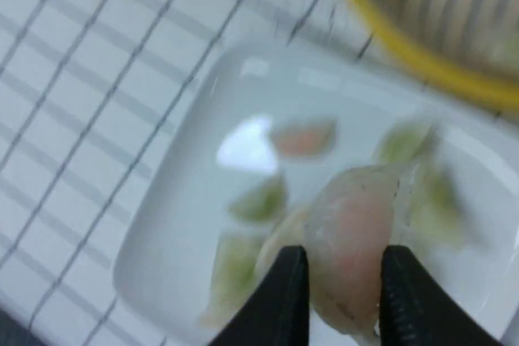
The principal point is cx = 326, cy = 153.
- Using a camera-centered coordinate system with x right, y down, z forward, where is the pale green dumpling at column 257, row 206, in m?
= (-0.046, 0.035, 0.337)
